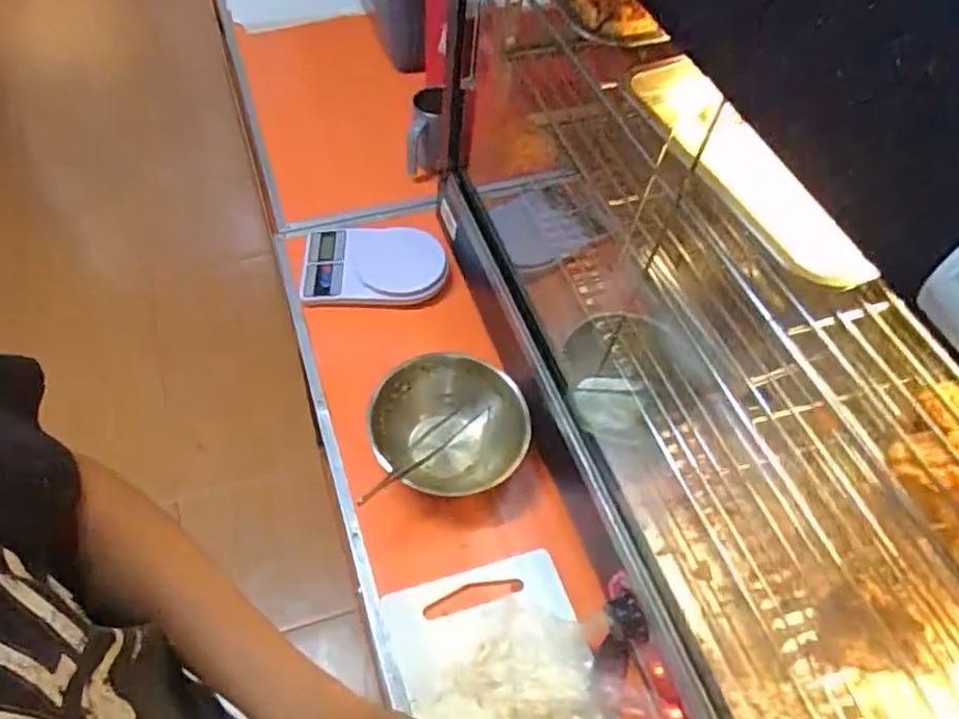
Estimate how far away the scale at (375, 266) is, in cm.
97.2
